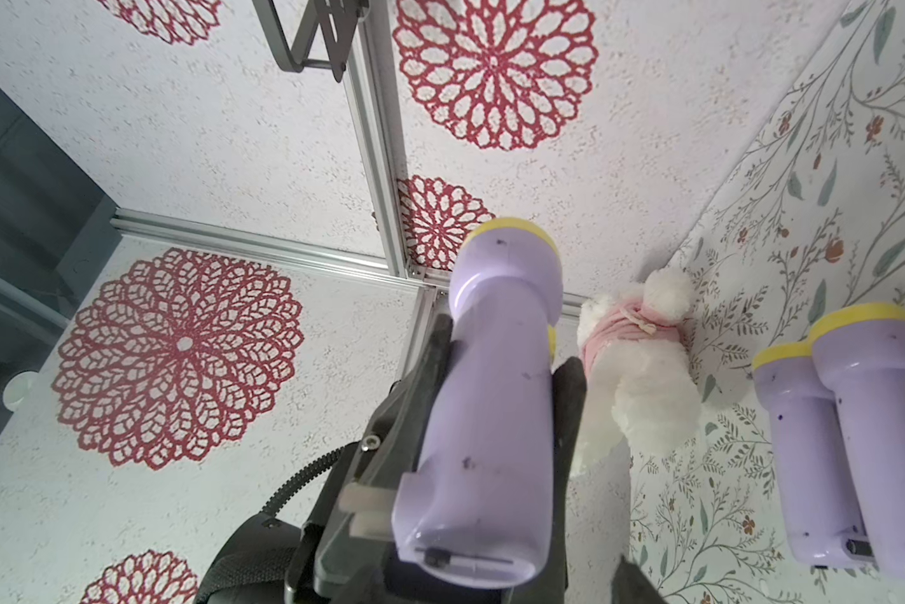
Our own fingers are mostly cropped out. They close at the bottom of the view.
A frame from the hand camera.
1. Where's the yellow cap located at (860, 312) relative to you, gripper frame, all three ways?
From the current fingertip position, the yellow cap located at (860, 312) is reached by moving 19 centimeters to the right, 0 centimeters up and 15 centimeters forward.
